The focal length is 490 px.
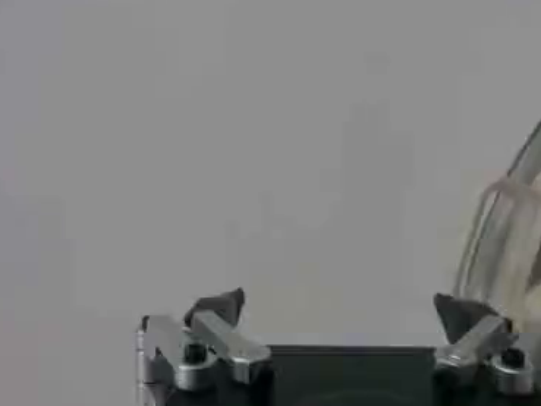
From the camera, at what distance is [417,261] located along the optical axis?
60.8cm

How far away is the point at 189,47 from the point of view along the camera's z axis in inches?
25.04

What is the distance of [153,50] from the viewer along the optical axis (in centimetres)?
64.0

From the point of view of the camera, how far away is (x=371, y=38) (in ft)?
2.007

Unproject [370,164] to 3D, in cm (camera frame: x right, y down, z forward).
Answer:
(13.0, -4.9, 61.4)

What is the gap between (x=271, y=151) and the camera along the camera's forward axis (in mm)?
626

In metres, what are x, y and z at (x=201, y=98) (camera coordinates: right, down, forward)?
(-0.088, -0.136, 0.635)

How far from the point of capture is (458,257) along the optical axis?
60.2 centimetres

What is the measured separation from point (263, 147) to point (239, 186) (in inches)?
2.33

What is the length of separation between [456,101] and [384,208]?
0.167 metres

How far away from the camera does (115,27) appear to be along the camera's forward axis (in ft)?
2.107

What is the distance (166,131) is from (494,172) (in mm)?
427

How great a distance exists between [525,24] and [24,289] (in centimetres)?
73.2

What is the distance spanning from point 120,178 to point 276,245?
219mm

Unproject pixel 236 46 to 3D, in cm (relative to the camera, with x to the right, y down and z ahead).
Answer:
(-4.3, -20.5, 63.1)

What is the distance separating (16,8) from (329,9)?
15.88 inches

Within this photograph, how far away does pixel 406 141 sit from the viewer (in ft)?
1.996

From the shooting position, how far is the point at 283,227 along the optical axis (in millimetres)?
627
